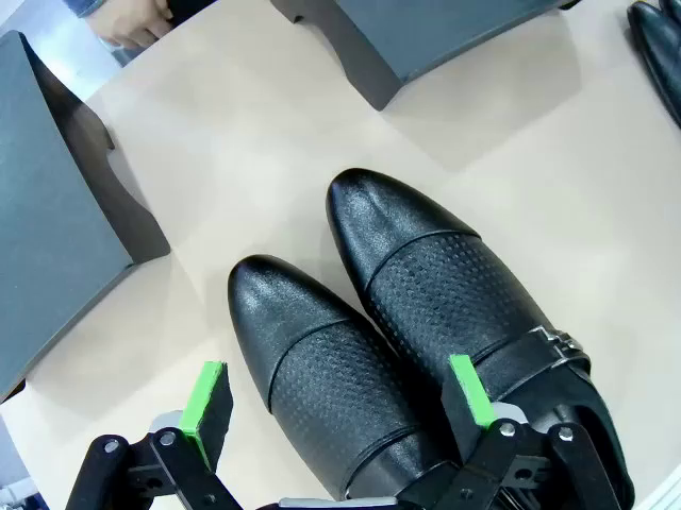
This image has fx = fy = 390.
the surface at 365,87 further than 5.7 inches from cam Answer: yes
how far away is the surface at 391,63 from the camera in this shot
In inches, please. Spell it out. Answer: eight inches
Distance of the surface at 665,318 from the lens in inches? Spell it out. Answer: nine inches
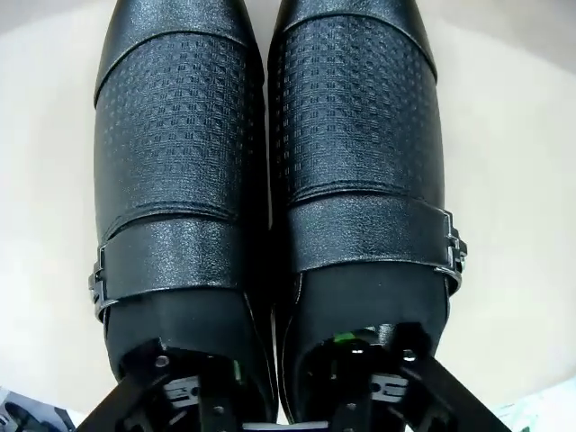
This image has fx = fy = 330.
the surface at 218,114 further than 2 inches from cam Answer: yes
how far away is the surface at 391,136 from the camera in this shot
In inches, please. Spell it out. Answer: four inches
Distance of the surface at 508,139 from the lens in inches? Spell it out. Answer: seven inches
